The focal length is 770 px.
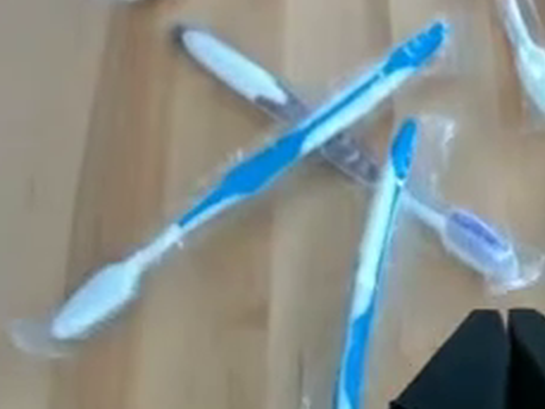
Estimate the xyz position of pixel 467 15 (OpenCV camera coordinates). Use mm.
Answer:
(84, -83, 329)

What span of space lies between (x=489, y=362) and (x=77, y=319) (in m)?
0.22

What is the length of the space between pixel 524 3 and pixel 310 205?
133 millimetres

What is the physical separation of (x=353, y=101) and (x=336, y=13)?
0.195 ft

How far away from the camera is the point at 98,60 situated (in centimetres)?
35.3

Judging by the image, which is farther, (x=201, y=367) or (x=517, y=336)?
(x=201, y=367)

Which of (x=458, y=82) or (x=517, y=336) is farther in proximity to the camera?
(x=458, y=82)

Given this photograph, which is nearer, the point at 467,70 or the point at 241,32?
the point at 467,70

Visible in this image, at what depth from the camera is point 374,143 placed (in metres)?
0.30

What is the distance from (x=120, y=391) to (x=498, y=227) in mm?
143

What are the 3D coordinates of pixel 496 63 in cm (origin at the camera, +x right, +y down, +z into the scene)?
(9.3, -6.0, 31.4)

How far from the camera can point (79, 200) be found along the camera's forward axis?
0.32m

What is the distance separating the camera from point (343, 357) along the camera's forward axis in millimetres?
256

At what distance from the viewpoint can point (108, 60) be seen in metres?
0.35

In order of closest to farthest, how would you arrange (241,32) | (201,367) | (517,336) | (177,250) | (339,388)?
(517,336) → (339,388) → (201,367) → (177,250) → (241,32)

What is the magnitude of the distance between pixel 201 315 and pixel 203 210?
3.7cm

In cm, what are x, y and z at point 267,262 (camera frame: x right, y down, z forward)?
(-0.1, 2.1, 29.0)

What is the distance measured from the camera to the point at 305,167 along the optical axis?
307mm

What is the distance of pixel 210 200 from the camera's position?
290 mm

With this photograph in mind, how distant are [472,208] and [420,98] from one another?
55 mm

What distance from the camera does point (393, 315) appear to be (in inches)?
10.65

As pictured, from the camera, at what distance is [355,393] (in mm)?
253

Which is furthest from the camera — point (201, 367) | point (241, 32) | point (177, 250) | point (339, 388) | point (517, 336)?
point (241, 32)
